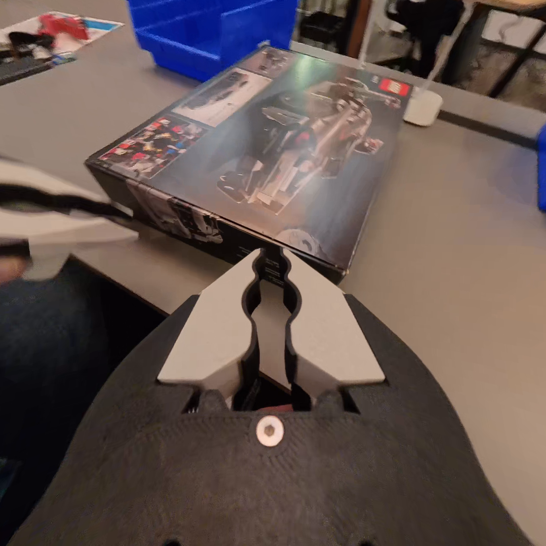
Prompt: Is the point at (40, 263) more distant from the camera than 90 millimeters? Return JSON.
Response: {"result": true}

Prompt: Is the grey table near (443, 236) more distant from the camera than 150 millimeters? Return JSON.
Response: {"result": true}

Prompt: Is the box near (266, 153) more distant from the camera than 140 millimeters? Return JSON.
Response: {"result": true}

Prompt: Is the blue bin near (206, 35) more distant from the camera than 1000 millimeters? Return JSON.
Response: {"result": false}

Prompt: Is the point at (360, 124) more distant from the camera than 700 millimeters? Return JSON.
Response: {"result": false}

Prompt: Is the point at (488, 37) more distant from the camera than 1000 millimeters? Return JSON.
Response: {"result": true}

